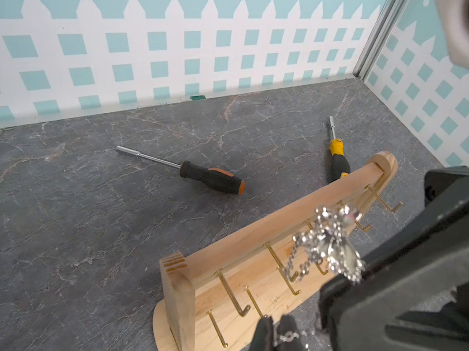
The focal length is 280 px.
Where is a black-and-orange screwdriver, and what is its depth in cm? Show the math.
Pixel: (214, 177)
Endpoints: (118, 146), (244, 188)
Apparent size = sqrt((244 - 118)^2 + (188 - 146)^2) = 133 px
Actual size ≈ 20.1 cm
Distance from the camera = focal length * actual size / apparent size = 280 * 20.1 / 133 = 42.3 cm
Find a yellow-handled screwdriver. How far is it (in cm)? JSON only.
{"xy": [337, 148], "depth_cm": 53.8}
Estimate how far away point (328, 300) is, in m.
0.089
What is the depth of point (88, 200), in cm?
37.3
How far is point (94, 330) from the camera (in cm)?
29.2
